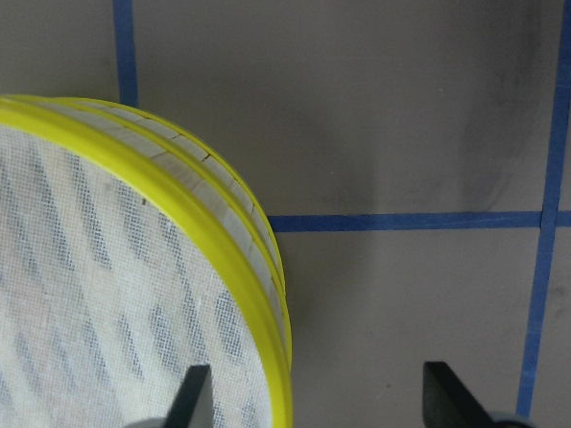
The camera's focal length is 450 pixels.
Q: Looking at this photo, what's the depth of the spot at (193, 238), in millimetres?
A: 145 millimetres.
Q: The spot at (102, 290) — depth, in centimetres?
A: 17.6 centimetres.
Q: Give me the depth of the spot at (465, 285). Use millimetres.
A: 271 millimetres.
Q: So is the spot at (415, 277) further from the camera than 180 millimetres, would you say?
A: Yes.
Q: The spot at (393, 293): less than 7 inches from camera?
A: No.
